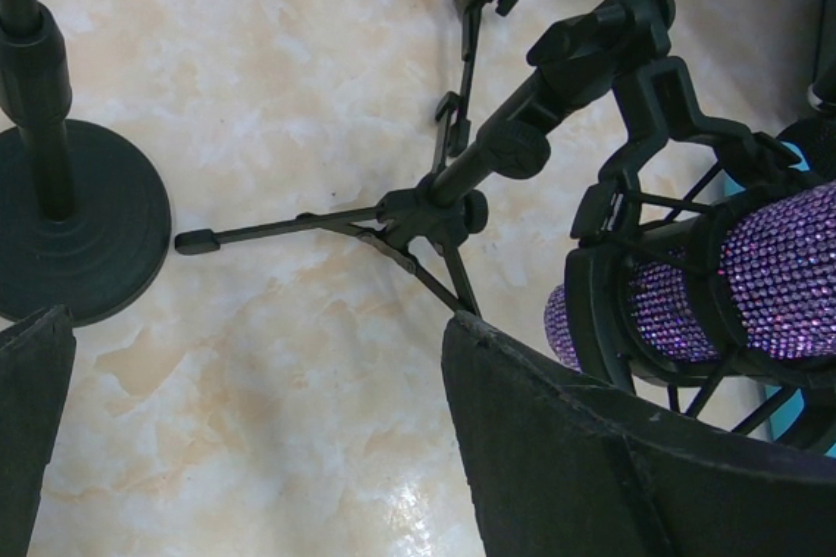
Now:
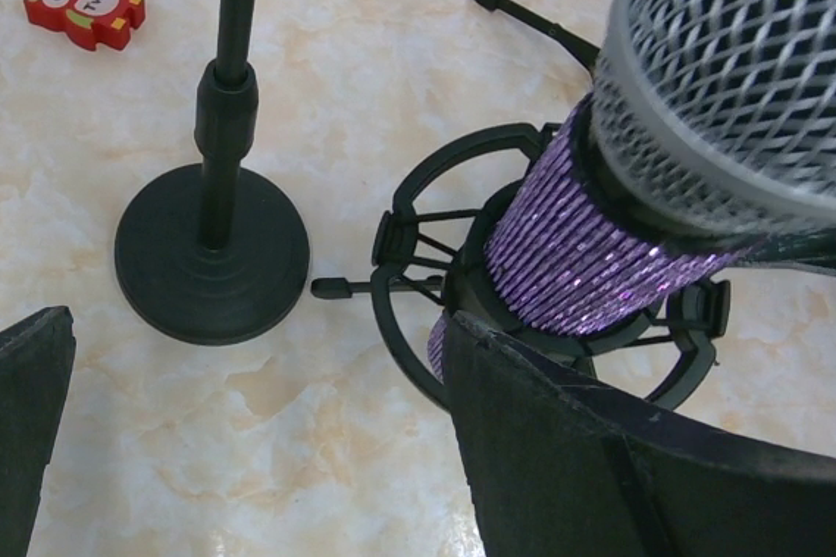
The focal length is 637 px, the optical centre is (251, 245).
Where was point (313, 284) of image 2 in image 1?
[176, 240]
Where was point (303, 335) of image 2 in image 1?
[174, 299]
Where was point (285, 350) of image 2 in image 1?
[157, 319]
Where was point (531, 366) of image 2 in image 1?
on the gripper
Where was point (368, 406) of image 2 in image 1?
[252, 364]
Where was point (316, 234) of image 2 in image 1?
[175, 185]
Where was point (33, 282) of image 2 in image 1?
out of view
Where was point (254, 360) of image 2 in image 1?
[124, 336]
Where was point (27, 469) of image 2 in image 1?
on the gripper
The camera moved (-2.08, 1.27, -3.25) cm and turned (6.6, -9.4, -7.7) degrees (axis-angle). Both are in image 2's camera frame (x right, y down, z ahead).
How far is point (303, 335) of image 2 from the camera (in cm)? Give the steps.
Match in image 1: (174, 299)
Lens distortion: small
Corrected for the turn = (174, 299) rotated by (-6.6, 9.4, 7.7) degrees = (267, 369)
Parallax in x = 267 - 303 = -36 px
Pixels from centre = 267 - 251 = 16 px
Depth = (focal length * move right - pixels from centre * move ahead) / parallax = (637 * (-2.08) - 16 * (-3.25)) / (-36) = (-1324.96 - (-52)) / (-36) = -1272.96 / (-36) = 35.4 cm
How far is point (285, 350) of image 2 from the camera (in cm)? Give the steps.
Match in image 1: (157, 319)
Lens distortion: small
Corrected for the turn = (157, 319) rotated by (-6.6, 9.4, 7.7) degrees = (247, 387)
Parallax in x = 247 - 285 = -38 px
Pixels from centre = 247 - 251 = -4 px
Depth = (focal length * move right - pixels from centre * move ahead) / parallax = (637 * (-2.08) - (-4) * (-3.25)) / (-38) = (-1324.96 - 13) / (-38) = -1337.96 / (-38) = 35.2 cm
